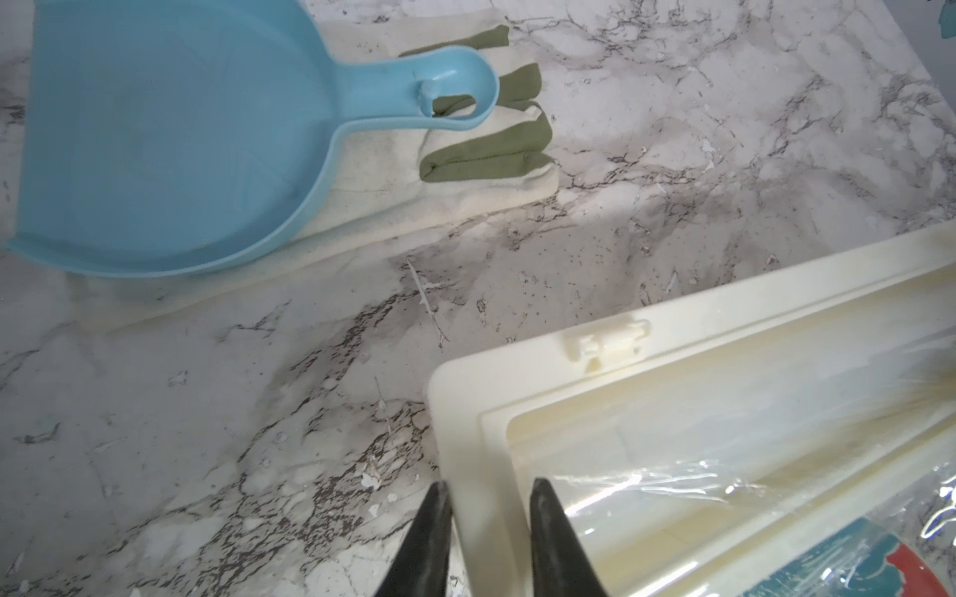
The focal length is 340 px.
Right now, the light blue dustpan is 210 mm from the gripper tips.
